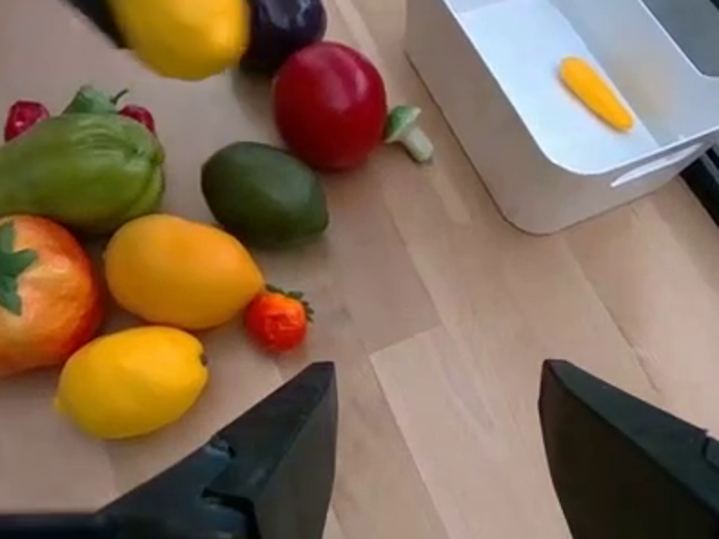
Query: Which horizontal side of the robot's hand does the lemon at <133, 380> occupy in the photo?
Result: left
Query: Looking at the picture, would you say the lemon is left or right of the white bin at <503, 15>?
Result: left
Query: In the image, to move the white bin at <503, 15> to the lemon, is the direction down or up?
Result: down
Query: Which is it for the lemon to reach the white bin at <503, 15>: farther from the camera, or closer to it?
Result: farther
